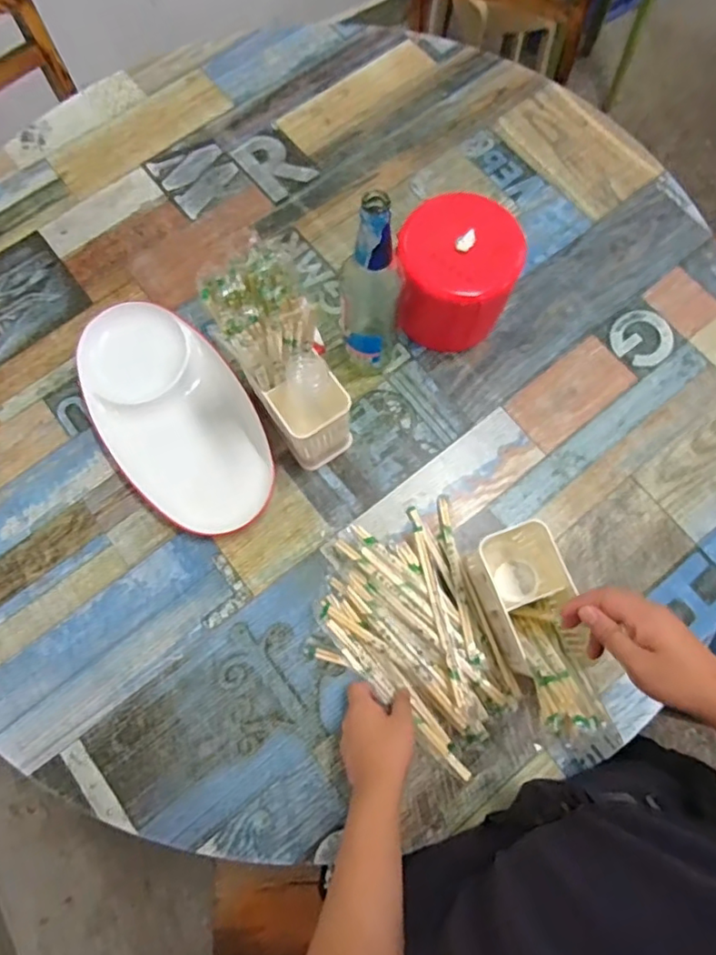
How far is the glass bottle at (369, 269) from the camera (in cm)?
64.3
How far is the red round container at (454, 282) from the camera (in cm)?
73.1
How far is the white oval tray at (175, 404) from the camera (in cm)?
73.3
